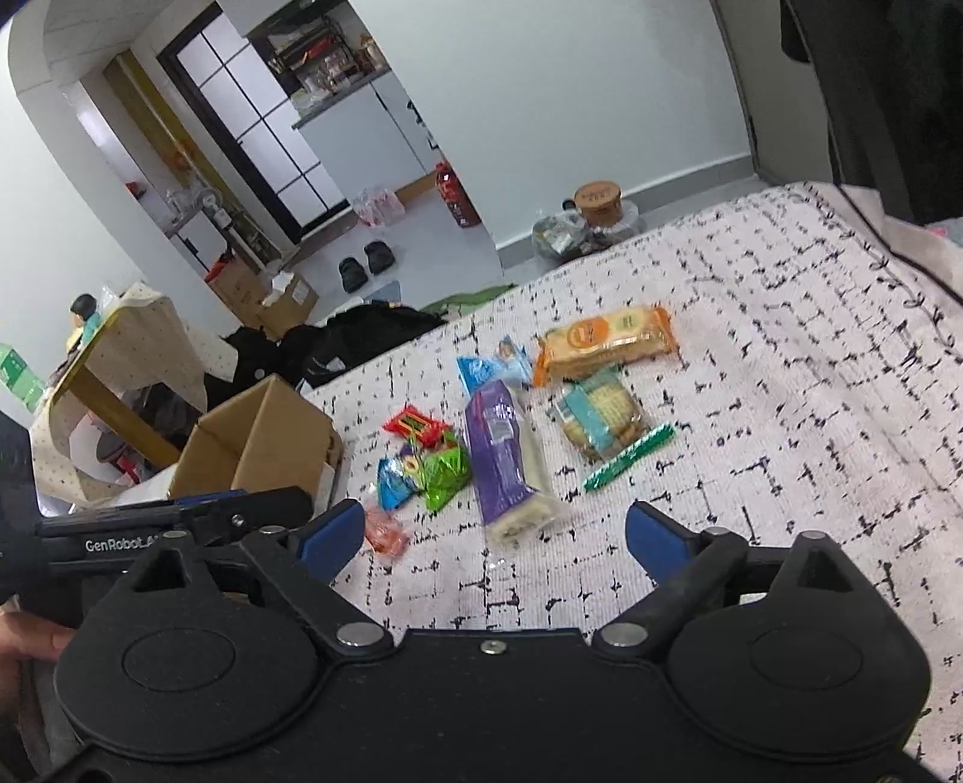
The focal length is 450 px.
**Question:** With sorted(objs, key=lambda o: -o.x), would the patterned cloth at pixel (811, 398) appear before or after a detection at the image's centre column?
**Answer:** Before

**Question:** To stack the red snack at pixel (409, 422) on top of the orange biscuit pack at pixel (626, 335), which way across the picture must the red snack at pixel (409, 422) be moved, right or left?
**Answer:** Right

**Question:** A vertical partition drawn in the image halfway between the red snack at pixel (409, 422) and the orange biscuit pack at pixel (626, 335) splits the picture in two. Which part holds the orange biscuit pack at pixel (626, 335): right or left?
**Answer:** Right

